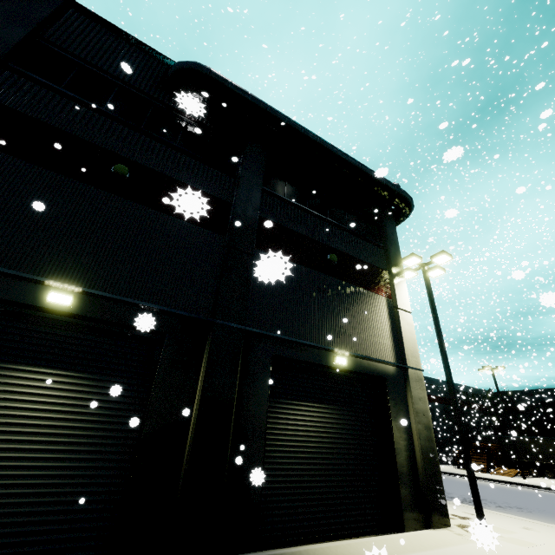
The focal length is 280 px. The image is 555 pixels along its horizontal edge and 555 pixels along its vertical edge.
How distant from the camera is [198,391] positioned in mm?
6816

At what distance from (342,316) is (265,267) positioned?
9.63 meters

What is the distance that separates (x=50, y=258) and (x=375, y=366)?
10.4 metres

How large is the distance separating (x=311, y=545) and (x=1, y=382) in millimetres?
7745

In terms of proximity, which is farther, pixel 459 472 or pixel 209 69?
pixel 459 472

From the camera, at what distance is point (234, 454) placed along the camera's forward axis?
6781mm

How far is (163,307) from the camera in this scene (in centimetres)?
705

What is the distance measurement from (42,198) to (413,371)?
13.3m

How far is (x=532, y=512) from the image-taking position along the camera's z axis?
13453 mm

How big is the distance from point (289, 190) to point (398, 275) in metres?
6.53

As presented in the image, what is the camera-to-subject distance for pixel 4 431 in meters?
5.25

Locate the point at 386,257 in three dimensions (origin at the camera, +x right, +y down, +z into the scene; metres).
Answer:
(5.34, -0.96, 13.62)

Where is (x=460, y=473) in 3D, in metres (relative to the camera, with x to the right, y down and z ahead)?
(17.65, 18.91, 26.83)

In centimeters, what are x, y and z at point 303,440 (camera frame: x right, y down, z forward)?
(75, 480, 816)

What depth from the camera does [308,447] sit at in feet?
26.8

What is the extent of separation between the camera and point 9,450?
5188mm

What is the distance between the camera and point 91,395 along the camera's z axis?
611 cm

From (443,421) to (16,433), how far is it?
47887 millimetres

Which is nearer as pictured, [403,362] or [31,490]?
[31,490]

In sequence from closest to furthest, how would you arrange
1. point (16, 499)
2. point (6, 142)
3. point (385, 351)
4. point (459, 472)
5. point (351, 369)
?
point (16, 499) → point (6, 142) → point (351, 369) → point (385, 351) → point (459, 472)

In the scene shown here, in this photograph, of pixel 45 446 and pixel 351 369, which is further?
pixel 351 369

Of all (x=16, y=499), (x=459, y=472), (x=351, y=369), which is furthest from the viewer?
(x=459, y=472)

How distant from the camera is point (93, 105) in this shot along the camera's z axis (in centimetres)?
845
